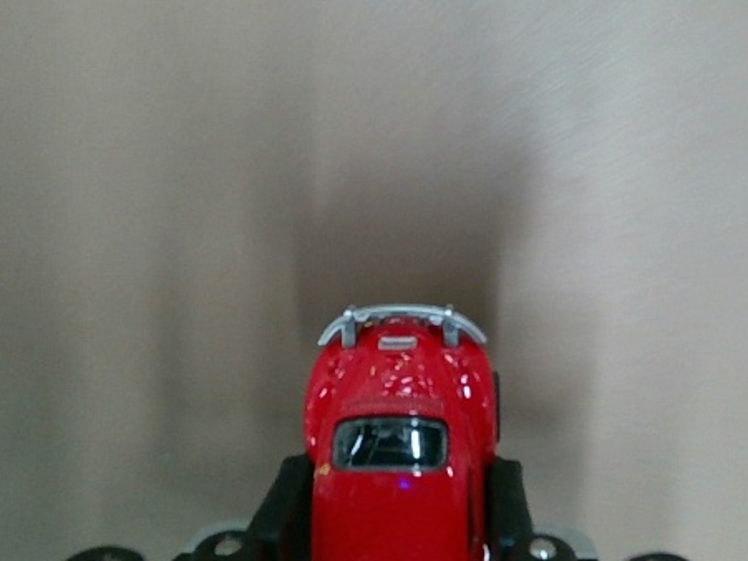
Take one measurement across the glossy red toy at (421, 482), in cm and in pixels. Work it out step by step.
Physical size ≈ 3.9 cm
Endpoints: (312, 482), (486, 482)
Apparent size = 486 - 312 = 174 px
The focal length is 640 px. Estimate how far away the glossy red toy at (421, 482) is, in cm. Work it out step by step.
Distance = focal length * physical size / apparent size = 640 * 3.9 / 174 = 14.3 cm
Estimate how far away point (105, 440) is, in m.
0.184
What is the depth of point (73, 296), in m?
0.177
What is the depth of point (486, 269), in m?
0.176
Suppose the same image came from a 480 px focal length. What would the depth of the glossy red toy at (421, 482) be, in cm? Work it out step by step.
Distance = focal length * physical size / apparent size = 480 * 3.9 / 174 = 10.8 cm
